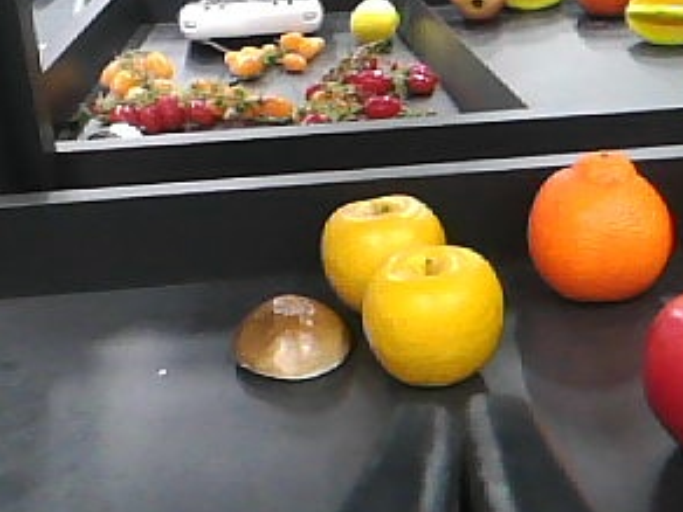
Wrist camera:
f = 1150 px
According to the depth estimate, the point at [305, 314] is 73 centimeters from the camera.
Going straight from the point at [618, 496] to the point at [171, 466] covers 24 centimeters.
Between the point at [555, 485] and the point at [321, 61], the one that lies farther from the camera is the point at [321, 61].
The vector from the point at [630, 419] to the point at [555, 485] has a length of 55 centimeters.
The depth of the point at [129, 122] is 115 centimeters.
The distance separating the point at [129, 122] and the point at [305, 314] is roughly 49 centimeters.
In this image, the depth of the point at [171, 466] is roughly 64 centimeters.
